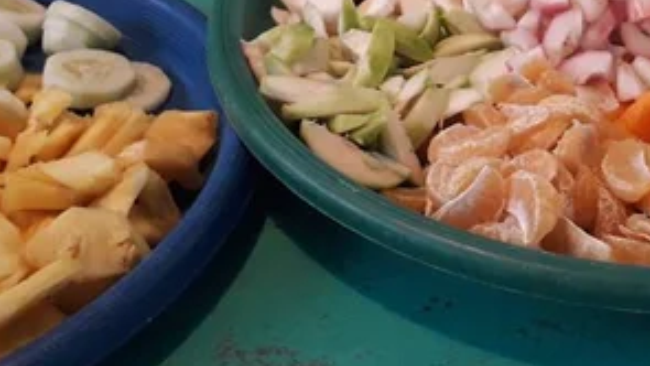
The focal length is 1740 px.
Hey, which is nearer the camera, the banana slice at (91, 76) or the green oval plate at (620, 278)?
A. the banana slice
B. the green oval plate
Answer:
B
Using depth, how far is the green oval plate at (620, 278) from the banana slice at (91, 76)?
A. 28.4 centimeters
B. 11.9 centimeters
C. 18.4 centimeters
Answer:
A
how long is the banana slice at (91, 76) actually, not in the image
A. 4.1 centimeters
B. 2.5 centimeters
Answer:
A
